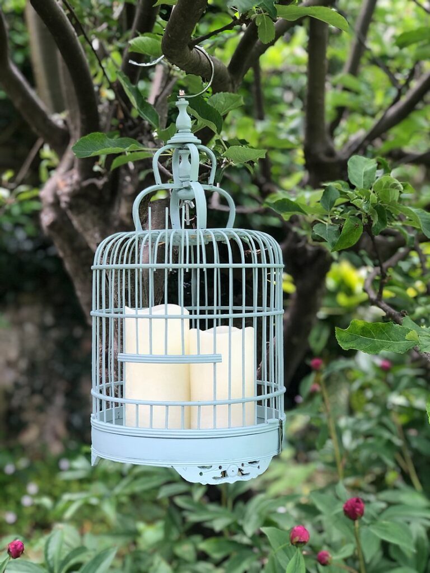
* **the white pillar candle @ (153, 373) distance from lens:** 1088mm.
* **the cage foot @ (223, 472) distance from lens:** 1073mm.
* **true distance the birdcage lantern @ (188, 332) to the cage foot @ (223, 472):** 169mm.
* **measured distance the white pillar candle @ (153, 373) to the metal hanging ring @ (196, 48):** 395mm.
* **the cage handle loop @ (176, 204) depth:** 1157mm.
